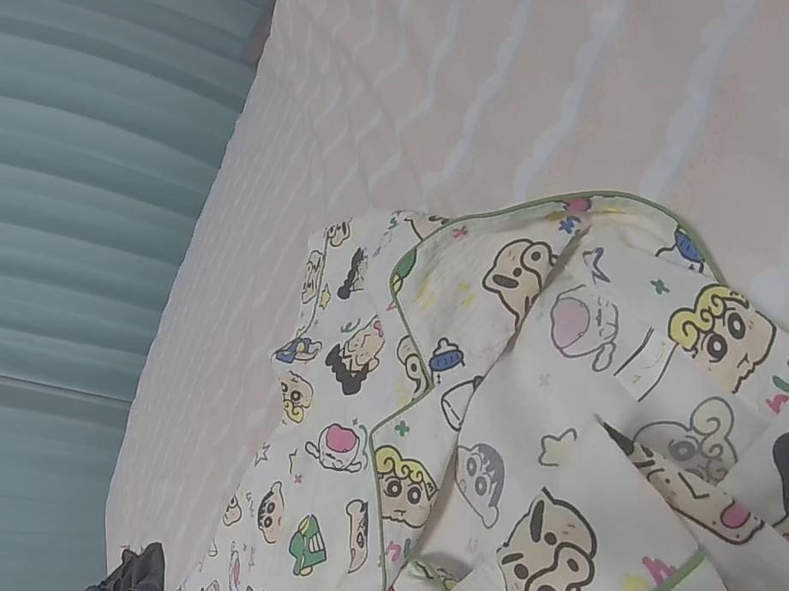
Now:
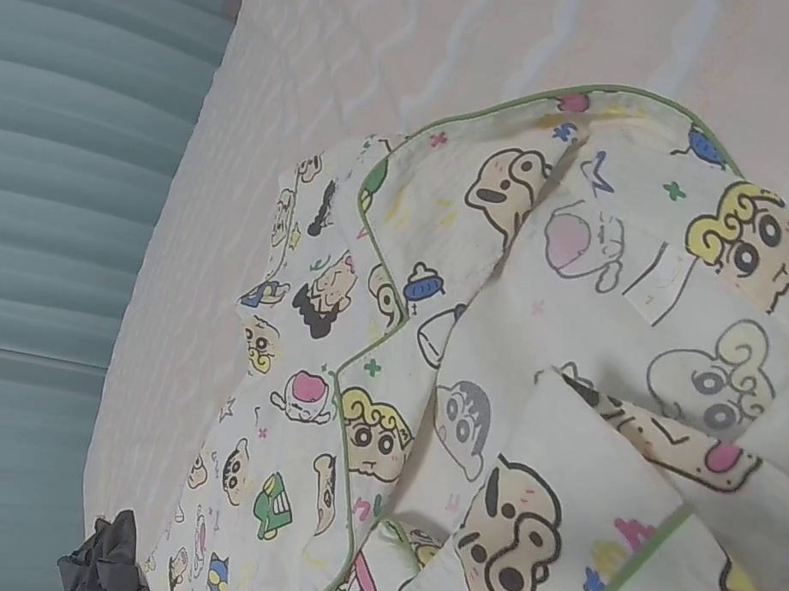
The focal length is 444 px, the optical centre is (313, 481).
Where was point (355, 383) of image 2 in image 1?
[387, 441]
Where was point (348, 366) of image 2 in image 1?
[381, 426]
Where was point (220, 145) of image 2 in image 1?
[244, 194]
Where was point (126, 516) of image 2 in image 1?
[154, 548]
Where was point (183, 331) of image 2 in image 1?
[213, 373]
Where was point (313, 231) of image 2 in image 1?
[343, 294]
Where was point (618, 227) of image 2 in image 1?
[612, 311]
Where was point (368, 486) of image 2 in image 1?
[399, 531]
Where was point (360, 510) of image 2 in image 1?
[391, 551]
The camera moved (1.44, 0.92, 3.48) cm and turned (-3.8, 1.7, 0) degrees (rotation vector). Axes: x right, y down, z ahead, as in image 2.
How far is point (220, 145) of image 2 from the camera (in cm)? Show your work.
In image 1: (244, 194)
Lens distortion: too large to triangulate
Estimated depth: about 64.3 cm
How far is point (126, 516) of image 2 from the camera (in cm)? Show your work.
In image 1: (154, 548)
Lens distortion: too large to triangulate
Estimated depth: about 73.5 cm
